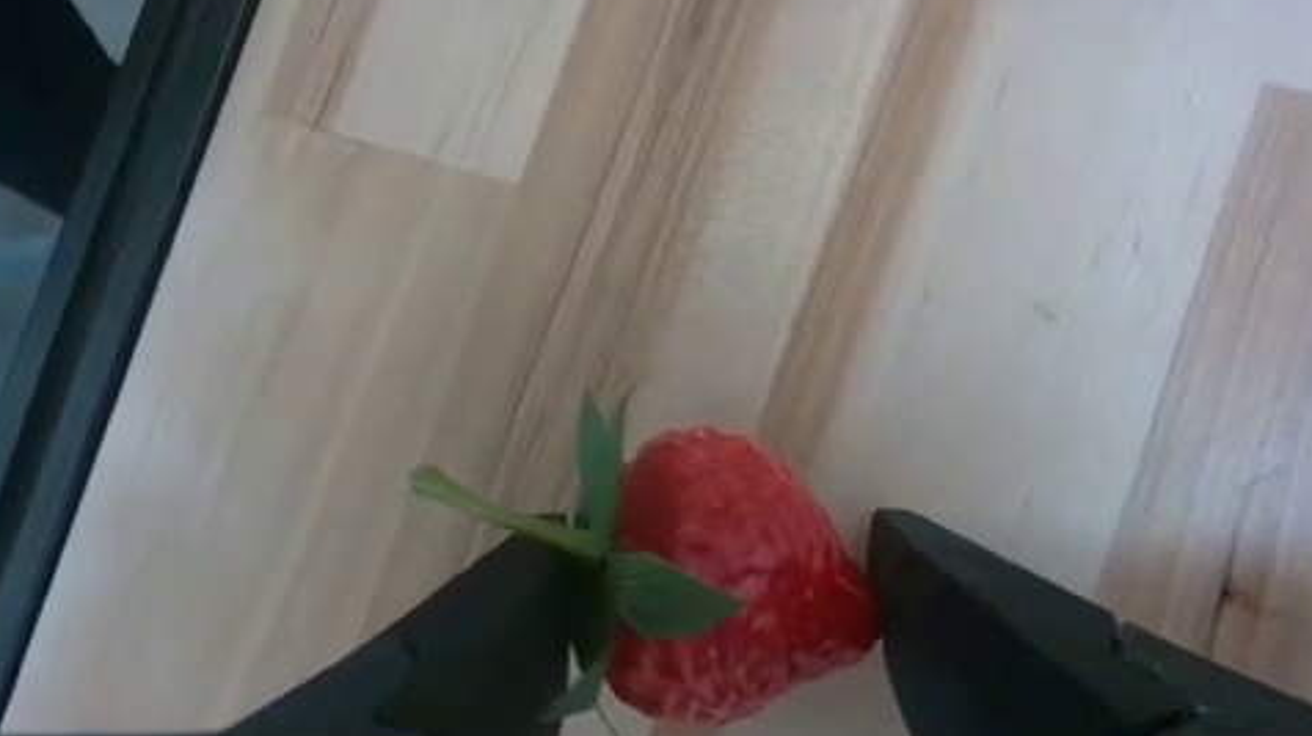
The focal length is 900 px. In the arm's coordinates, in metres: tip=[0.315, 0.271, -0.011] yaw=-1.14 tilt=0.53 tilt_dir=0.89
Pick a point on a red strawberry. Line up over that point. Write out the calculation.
Red strawberry: at (726, 577)
Spot straight below the gripper: (729, 543)
Error right in the image ≈ 0.002 m
Error up in the image ≈ -0.003 m
Image right, in the arm's axes = (cos(yaw), sin(yaw)) = (cos(-1.14), sin(-1.14)) = (0.418, -0.909)
Image up, in the arm's axes = (-sin(yaw), cos(yaw)) = (0.909, 0.418)
Move = error right × image right + error up × image up = 0.002 × (0.418, -0.909) + (-0.003) × (0.909, 0.418) = (-0.002, -0.003) m
Target = tip + move = (0.315, 0.271) + (-0.002, -0.003) = (0.313, 0.268) m
Length of the move = √((-0.002)² + (-0.003)²) = 0.004 m
Already lined up (within 0.02 m)? 0.004 < 0.02, so yes
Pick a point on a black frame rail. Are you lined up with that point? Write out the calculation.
Black frame rail: at (103, 304)
Spot straight below the gripper: (729, 543)
Error right in the image ≈ -0.096 m
Error up in the image ≈ 0.034 m
Image right, in the arm's axes = (cos(yaw), sin(yaw)) = (cos(-1.14), sin(-1.14)) = (0.418, -0.909)
Image up, in the arm's axes = (-sin(yaw), cos(yaw)) = (0.909, 0.418)
Move = error right × image right + error up × image up = -0.096 × (0.418, -0.909) + 0.034 × (0.909, 0.418) = (-0.009, 0.101) m
Target = tip + move = (0.315, 0.271) + (-0.009, 0.101) = (0.306, 0.372) m
Length of the move = √((-0.009)² + 0.101²) = 0.101 m
Lined up (within 0.02 m)? 0.101 ≥ 0.02, so no
